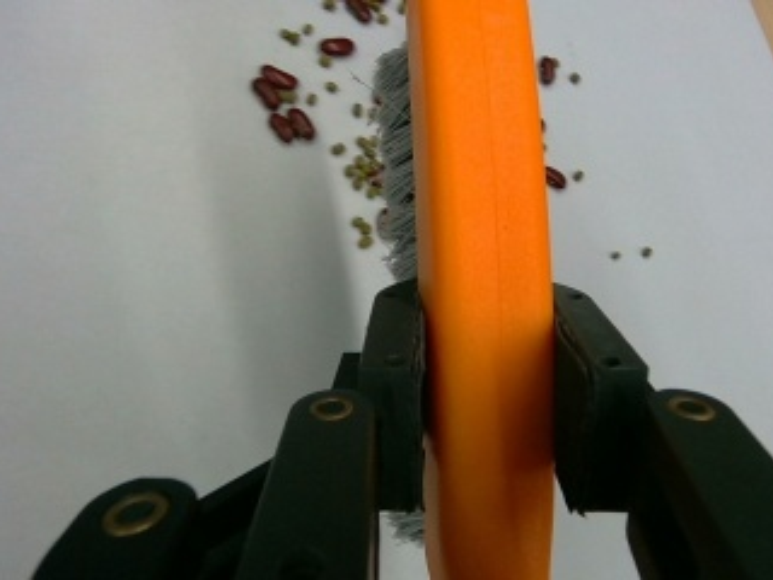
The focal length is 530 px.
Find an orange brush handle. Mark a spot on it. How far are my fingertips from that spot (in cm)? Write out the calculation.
Where the fingertips would meet: pixel (473, 320), depth ≈ 11.2 cm
Orange brush handle: pixel (479, 187), depth ≈ 8.2 cm
Forward = object depth − fingertip depth = 8.2 − 11.2 = -3.0 cm
Right of the fingertips ≈ -0.1 cm
Down from the fingertips ≈ -2.3 cm
Distance = √(forward² + right² + down²) = √((-3.0)² + (-0.1)² + (-2.3)²) = 3.8 cm
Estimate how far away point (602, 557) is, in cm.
21.7
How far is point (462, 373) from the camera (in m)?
0.082
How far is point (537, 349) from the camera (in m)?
0.083
